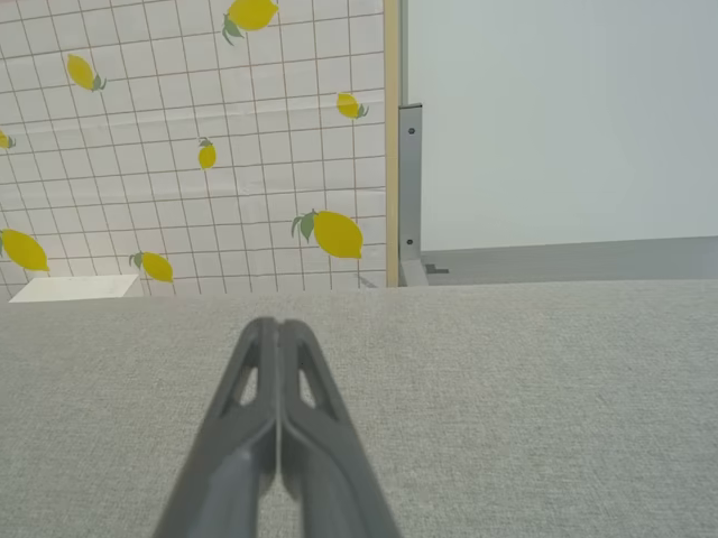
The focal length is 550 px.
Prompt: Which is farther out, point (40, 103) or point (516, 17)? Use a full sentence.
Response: As for point (40, 103) and point (516, 17), the farther away is point (516, 17).

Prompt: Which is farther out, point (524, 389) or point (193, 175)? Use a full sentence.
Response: As for point (524, 389) and point (193, 175), the farther away is point (193, 175).

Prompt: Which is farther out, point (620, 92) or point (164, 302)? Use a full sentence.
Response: As for point (620, 92) and point (164, 302), the farther away is point (620, 92).

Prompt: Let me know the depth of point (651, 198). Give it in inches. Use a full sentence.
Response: The camera depth at point (651, 198) is 44.0in.

